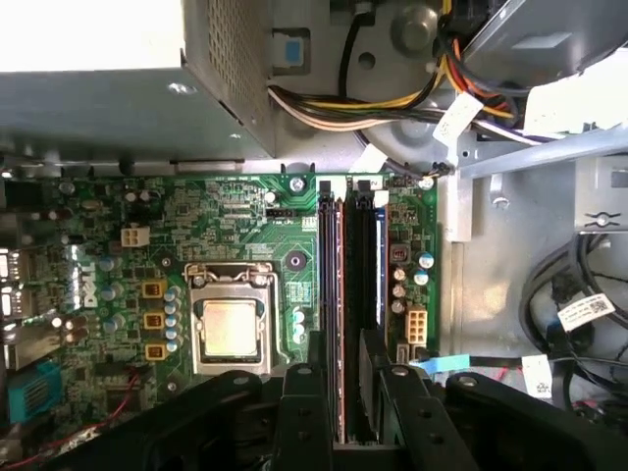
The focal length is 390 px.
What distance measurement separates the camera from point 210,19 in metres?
0.094

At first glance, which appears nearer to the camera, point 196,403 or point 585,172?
point 196,403

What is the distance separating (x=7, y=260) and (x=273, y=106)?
0.176 meters

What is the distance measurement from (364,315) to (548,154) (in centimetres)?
11.5

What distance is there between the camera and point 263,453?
0.106m

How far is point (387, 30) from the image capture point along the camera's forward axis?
0.221m

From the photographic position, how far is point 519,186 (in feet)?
0.767

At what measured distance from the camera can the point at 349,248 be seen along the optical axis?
0.679 feet

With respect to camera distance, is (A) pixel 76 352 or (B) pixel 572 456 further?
(A) pixel 76 352

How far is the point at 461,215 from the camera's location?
224mm

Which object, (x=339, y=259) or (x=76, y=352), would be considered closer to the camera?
(x=339, y=259)

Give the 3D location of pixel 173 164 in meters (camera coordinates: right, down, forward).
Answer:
(-0.082, -0.044, 0.224)

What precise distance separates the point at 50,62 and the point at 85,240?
172mm

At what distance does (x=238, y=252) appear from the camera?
22.3 centimetres

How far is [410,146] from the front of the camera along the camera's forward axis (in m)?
0.227

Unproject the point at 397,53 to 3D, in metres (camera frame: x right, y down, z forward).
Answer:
(0.048, -0.107, 0.222)

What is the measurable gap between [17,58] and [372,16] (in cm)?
19.3
